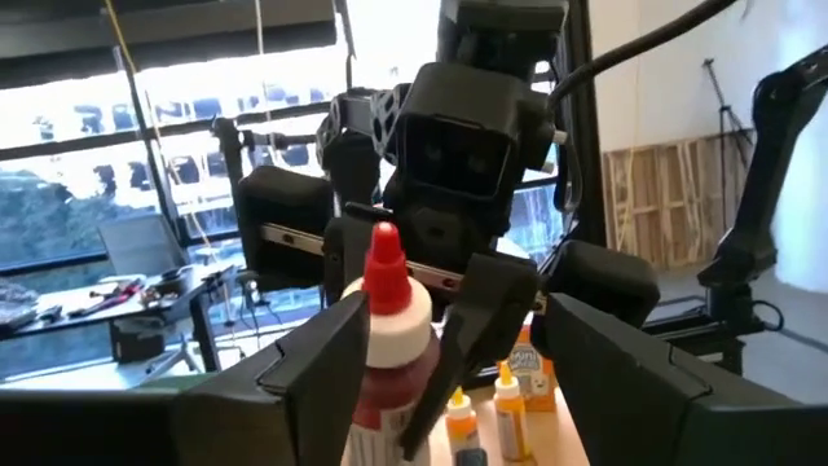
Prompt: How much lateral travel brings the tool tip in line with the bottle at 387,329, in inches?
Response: Close to 0.7 in to the left.

